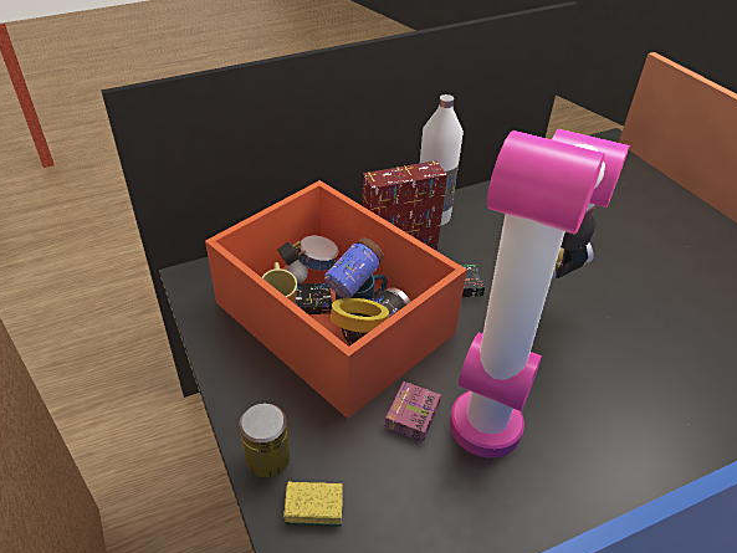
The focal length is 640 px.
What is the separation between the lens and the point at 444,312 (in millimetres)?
1204

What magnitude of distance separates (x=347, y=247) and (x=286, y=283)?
18.8 cm

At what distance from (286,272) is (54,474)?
72.4 cm

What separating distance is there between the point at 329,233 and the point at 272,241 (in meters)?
0.143

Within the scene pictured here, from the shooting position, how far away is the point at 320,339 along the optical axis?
3.492 feet

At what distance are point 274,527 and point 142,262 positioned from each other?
196.1 centimetres

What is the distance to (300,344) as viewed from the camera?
3.709ft

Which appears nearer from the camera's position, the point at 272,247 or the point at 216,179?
the point at 272,247

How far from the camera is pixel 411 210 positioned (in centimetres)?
138.0

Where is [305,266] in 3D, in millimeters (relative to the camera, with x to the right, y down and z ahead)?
(-134, -21, 1341)

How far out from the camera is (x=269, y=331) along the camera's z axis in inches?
47.34

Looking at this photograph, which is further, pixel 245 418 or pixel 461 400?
pixel 461 400

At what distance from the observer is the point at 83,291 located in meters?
2.559

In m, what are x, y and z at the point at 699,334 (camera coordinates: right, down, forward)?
(0.653, 0.115, 1.314)

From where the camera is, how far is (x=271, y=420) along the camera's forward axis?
3.261 feet

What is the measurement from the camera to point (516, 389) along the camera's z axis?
0.973 metres

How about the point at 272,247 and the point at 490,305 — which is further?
the point at 272,247

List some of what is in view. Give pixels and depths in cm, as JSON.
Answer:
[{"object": "can", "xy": [318, 252], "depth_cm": 132.3}, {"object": "box", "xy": [408, 199], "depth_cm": 135.5}, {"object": "jar", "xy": [354, 267], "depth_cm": 116.0}]
